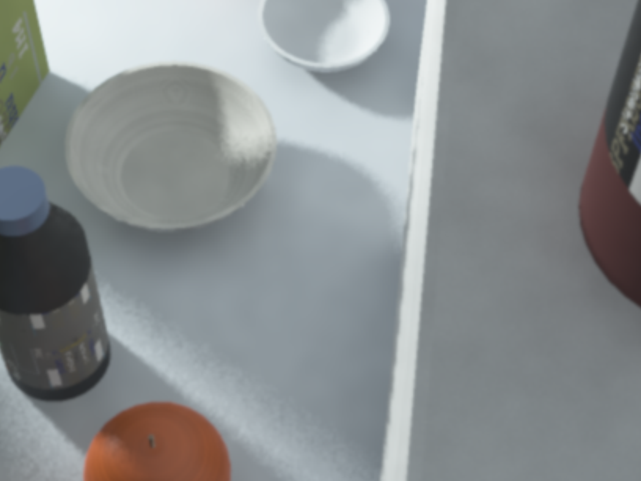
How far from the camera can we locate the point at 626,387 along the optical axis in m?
0.373

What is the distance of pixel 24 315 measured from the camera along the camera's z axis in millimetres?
694

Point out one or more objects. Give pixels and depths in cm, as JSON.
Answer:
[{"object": "bottle", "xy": [38, 288], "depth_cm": 67.9}, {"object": "bowl", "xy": [322, 19], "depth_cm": 91.9}]

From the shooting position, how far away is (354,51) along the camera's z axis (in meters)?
0.904

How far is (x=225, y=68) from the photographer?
0.900 meters

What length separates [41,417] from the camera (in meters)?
0.767

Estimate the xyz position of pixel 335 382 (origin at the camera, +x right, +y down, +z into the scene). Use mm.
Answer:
(8, 79, 781)

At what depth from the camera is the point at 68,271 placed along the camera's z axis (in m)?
0.685

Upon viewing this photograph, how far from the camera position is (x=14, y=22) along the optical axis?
82.7cm

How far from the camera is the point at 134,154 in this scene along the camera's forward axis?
85.7 centimetres
